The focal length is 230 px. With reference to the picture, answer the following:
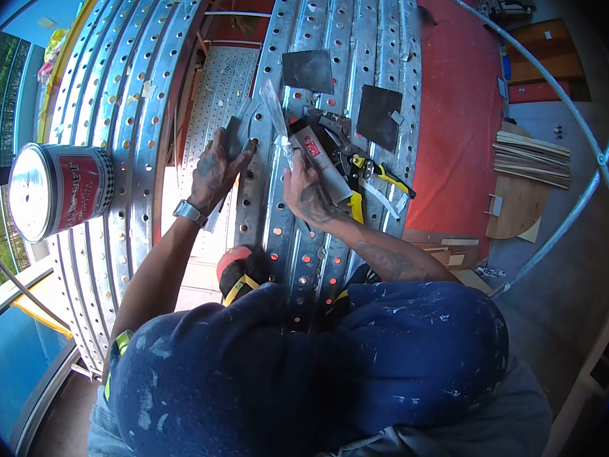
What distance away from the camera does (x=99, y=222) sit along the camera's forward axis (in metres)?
0.380

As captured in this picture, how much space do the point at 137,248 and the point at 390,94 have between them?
26.02 inches

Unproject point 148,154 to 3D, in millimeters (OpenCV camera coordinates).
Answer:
(-313, -150, 378)

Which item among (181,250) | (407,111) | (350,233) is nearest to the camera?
(181,250)

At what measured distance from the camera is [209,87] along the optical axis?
59.73 inches

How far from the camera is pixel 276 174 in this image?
1.451 feet

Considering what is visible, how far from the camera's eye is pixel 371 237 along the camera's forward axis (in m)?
0.347

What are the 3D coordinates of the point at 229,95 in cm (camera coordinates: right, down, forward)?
(-58.3, -105.8, 156.8)

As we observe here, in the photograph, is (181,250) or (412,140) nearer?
(181,250)

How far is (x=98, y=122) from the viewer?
329 mm

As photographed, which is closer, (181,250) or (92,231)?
(181,250)

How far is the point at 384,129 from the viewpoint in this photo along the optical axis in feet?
1.497

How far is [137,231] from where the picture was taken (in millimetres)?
408

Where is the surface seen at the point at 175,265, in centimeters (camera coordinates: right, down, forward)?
(-18.5, 5.3, 29.7)

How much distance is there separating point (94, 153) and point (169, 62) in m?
0.246

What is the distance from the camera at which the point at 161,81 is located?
0.345 meters

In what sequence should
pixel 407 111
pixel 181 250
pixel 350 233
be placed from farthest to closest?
pixel 407 111
pixel 350 233
pixel 181 250

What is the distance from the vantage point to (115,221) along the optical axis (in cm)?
39.0

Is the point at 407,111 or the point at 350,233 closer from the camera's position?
the point at 350,233

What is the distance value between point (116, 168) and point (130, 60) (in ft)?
0.871

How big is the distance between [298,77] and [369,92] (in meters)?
0.156

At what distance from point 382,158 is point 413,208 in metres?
3.539

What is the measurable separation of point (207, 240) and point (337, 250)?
5.083 feet
